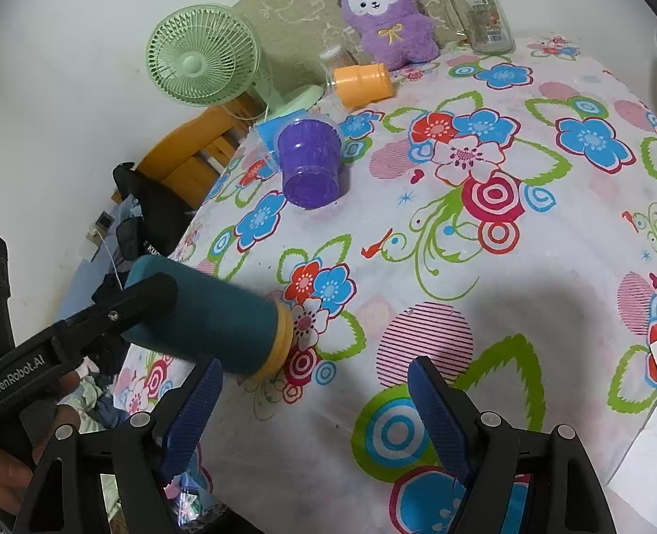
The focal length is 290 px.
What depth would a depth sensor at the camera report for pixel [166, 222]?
Measured from the camera, pixel [166, 222] is 93.8 centimetres away.
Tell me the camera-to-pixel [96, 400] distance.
The depth of pixel [96, 400] is 85.8 centimetres.
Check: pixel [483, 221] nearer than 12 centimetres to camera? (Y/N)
N
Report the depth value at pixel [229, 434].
Looking through the camera, pixel [229, 434] is about 19.0 centimetres away.
